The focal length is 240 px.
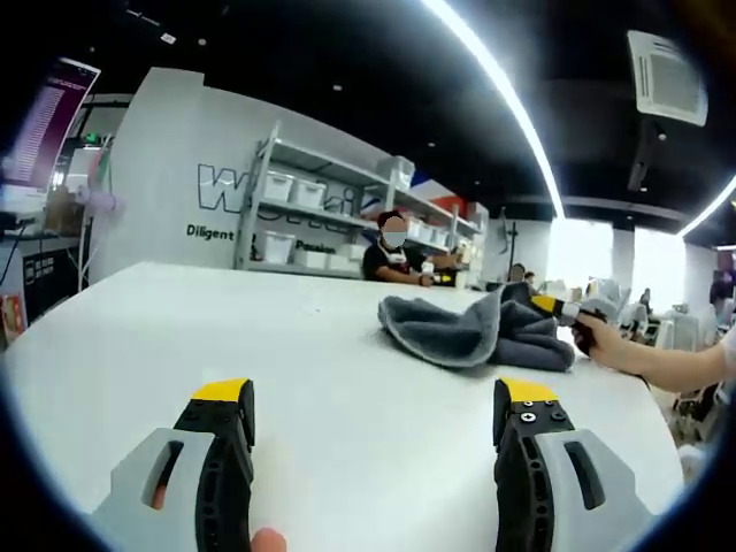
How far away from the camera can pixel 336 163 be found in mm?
2386

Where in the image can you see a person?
(392, 250)

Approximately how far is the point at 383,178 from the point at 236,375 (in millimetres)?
2932

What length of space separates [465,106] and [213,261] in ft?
11.16

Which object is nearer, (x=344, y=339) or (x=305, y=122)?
(x=344, y=339)

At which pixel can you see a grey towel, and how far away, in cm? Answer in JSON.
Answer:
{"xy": [477, 330], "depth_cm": 31.8}

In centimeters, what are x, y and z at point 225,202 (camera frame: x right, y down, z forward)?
(-155.5, -77.0, 217.9)

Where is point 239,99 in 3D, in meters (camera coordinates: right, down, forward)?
(-1.537, -2.040, 1.963)

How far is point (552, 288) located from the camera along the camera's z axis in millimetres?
2963

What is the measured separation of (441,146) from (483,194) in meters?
2.21

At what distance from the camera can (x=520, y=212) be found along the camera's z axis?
5195 millimetres

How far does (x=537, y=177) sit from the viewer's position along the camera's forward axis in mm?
3606

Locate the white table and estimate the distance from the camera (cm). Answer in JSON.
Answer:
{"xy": [173, 332], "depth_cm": 21.2}

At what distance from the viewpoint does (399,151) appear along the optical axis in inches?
141.24

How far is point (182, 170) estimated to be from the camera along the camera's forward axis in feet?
5.74

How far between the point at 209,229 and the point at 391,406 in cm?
264.9

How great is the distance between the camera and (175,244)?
186.4cm

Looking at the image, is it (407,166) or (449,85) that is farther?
(407,166)

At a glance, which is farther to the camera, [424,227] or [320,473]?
[424,227]

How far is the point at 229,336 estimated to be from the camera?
10.16 inches
